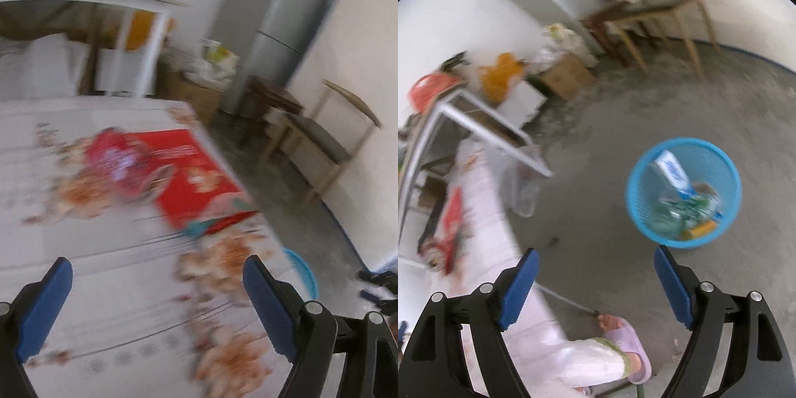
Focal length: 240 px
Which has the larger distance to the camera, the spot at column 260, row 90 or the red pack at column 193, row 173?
The spot at column 260, row 90.

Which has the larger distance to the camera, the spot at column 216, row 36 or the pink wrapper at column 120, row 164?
The spot at column 216, row 36.

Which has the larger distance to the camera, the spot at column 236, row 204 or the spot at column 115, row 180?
The spot at column 236, row 204.

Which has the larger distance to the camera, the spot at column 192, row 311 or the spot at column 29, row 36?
The spot at column 29, row 36.

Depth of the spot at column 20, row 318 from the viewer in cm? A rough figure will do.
6 centimeters.

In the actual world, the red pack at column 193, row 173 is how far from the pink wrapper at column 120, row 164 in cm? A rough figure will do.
14 centimeters.

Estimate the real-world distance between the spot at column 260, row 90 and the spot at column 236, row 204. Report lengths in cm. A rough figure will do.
125 centimeters.

